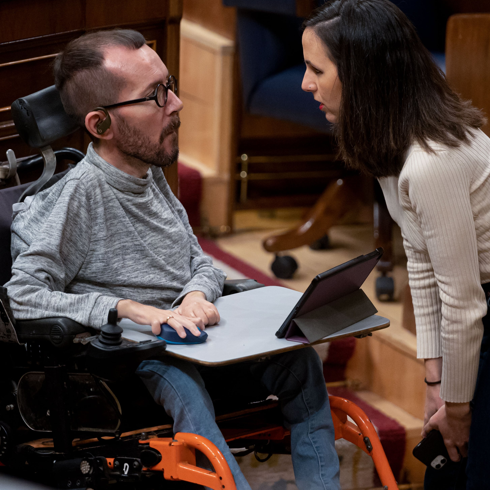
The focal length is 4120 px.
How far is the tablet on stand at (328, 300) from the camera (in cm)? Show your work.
Endpoints: (275, 335), (382, 249)
Physical size ≈ 27.1 cm
Size in the image = sqrt((382 - 275)^2 + (335 - 249)^2) = 137 px
Depth = focal length * physical size / size in the image = 4120 * 27.1 / 137 = 815.0 cm
